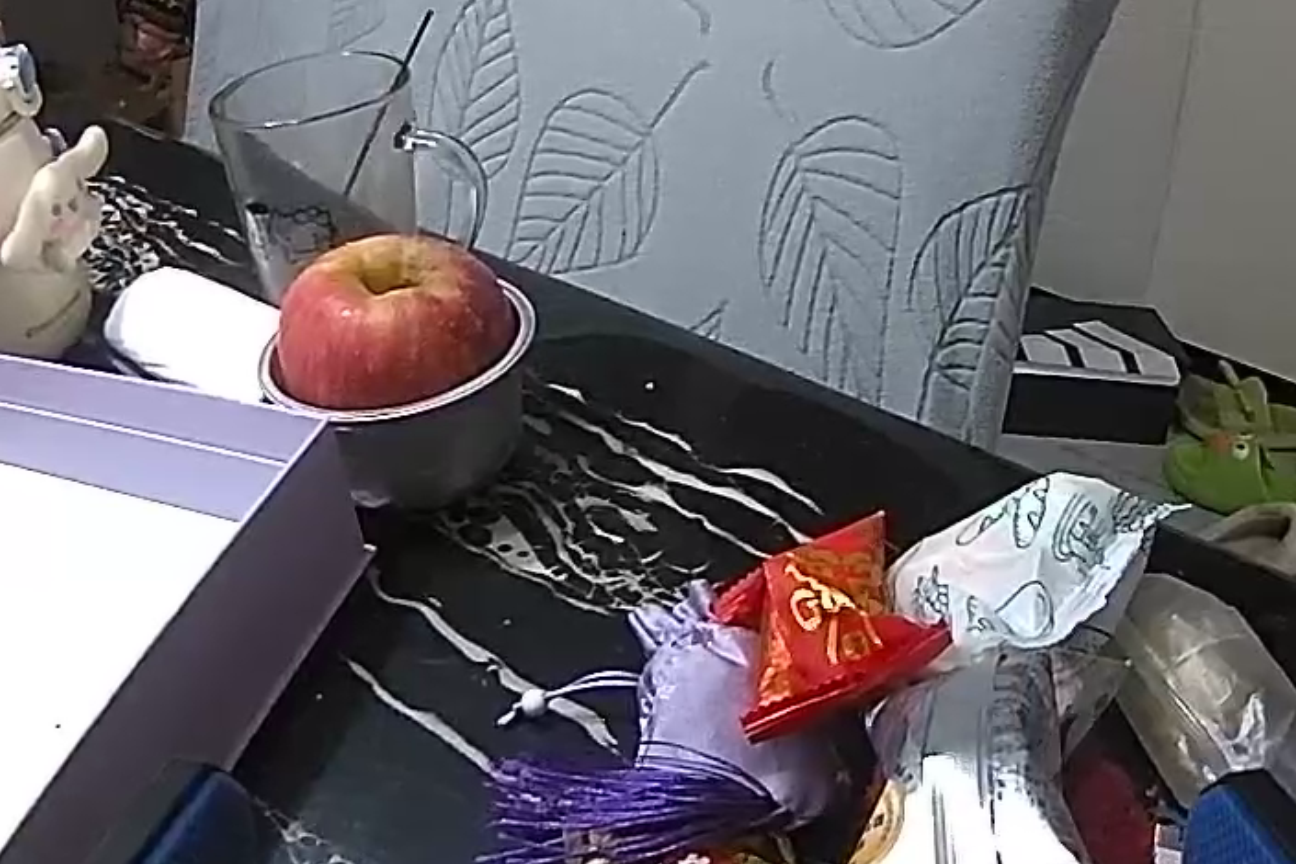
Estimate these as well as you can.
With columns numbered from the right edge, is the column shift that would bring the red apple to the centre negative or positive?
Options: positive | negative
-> negative
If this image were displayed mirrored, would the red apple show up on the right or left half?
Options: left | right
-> right
